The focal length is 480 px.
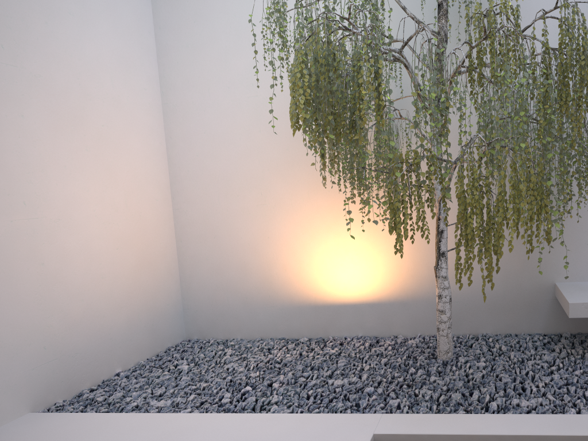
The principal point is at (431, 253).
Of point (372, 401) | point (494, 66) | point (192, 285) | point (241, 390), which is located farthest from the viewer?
point (192, 285)

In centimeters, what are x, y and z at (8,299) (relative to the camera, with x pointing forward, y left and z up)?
(272, 237, -26)

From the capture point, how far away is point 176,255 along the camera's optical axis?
4182 mm

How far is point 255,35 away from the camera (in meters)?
3.11

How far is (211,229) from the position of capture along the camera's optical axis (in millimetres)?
4121

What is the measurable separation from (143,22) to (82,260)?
1979 millimetres

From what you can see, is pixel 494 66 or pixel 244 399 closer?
pixel 494 66

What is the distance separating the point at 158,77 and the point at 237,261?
5.44 feet

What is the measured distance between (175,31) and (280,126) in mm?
1157

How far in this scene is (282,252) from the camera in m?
4.07

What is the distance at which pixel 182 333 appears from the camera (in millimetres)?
4238

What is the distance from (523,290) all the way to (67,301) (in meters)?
3.17

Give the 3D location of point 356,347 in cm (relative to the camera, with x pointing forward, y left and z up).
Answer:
(382, 57, -74)

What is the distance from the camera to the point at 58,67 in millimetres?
3067

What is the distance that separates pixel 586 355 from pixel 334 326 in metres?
2.05

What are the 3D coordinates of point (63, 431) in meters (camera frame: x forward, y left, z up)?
(2.56, 1.93, -0.95)

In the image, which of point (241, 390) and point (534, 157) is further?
point (241, 390)

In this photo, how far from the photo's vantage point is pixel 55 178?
3029mm

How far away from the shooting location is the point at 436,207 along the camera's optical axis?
10.9 feet

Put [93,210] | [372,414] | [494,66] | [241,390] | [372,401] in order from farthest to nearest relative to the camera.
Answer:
[93,210], [241,390], [372,401], [372,414], [494,66]

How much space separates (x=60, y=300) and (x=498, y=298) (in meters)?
3.01

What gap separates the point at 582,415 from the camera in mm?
2426

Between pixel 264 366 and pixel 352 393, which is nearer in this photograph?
pixel 352 393
